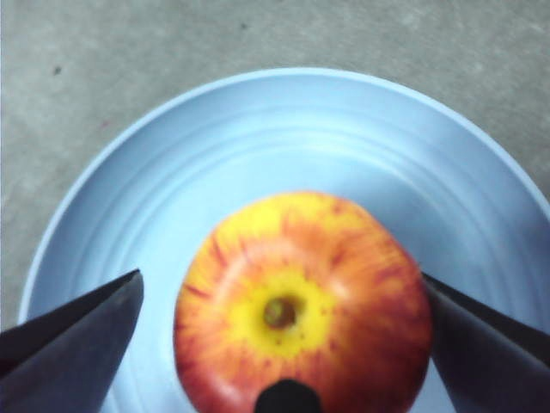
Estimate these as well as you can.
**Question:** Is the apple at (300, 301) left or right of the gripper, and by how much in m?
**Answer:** right by 0.005 m

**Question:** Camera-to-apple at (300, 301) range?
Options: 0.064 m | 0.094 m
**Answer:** 0.094 m

